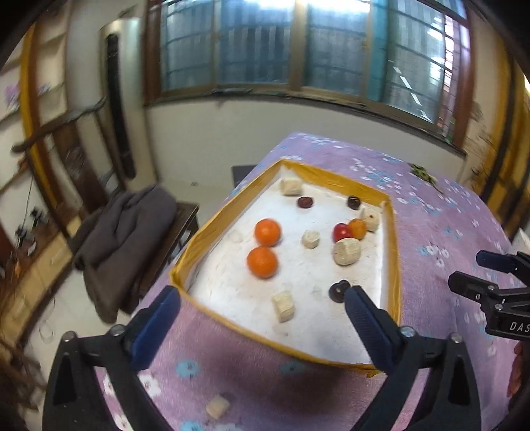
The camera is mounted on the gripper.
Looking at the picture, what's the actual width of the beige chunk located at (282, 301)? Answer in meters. 0.019 metres
